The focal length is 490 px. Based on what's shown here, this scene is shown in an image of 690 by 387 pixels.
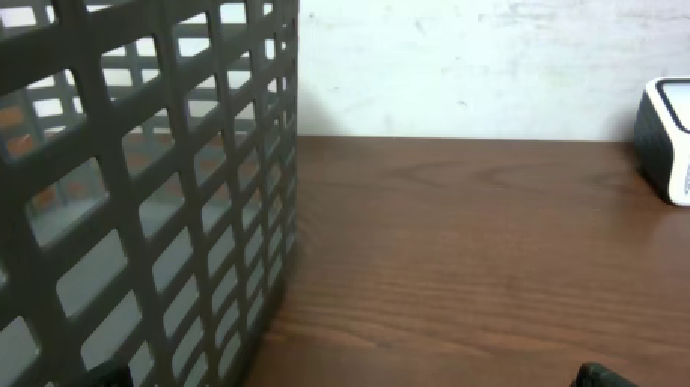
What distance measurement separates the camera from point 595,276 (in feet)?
1.22

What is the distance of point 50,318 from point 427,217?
14.58 inches

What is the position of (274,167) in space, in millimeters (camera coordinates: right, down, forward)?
(-41, -15, 288)

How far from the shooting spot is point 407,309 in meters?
0.35

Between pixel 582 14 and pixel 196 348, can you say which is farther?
pixel 582 14

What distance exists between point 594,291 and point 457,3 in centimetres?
34.3

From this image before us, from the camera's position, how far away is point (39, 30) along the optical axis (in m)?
0.10

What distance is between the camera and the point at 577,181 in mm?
501

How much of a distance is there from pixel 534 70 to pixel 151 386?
0.53 m

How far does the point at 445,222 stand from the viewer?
1.467ft

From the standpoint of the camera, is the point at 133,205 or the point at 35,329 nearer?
the point at 35,329

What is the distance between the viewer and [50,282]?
115 mm

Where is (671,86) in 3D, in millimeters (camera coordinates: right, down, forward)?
(324, -106, 486)

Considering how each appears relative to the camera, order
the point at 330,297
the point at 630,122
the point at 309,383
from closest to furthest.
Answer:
1. the point at 309,383
2. the point at 330,297
3. the point at 630,122

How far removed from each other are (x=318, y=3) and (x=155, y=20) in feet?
1.51

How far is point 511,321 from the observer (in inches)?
13.12

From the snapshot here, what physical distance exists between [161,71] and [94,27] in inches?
1.23

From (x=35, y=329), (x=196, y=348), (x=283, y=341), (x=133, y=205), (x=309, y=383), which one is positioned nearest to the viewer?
(x=35, y=329)

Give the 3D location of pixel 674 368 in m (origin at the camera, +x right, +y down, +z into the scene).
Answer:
(0.201, 0.107, 0.291)

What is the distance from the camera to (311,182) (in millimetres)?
526

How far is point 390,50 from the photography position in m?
0.58

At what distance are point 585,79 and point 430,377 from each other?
42.1cm

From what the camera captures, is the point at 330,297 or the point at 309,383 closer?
the point at 309,383
